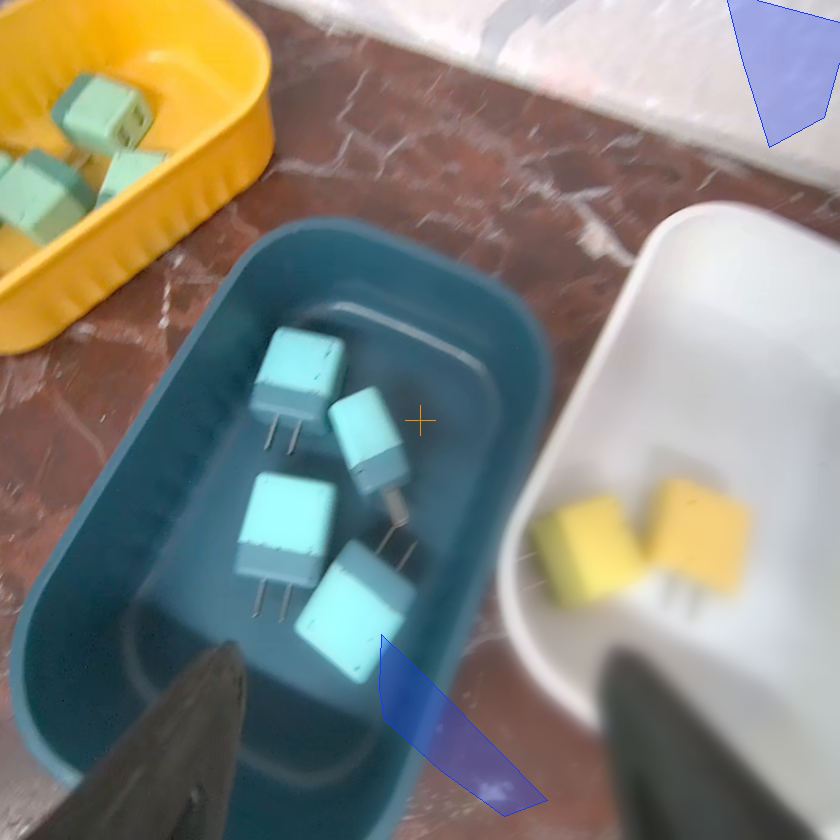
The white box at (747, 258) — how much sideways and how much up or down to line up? 180 millimeters to the right; 5 millimeters up
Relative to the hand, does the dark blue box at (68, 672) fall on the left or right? left
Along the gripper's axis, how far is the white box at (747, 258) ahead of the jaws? 230 millimeters
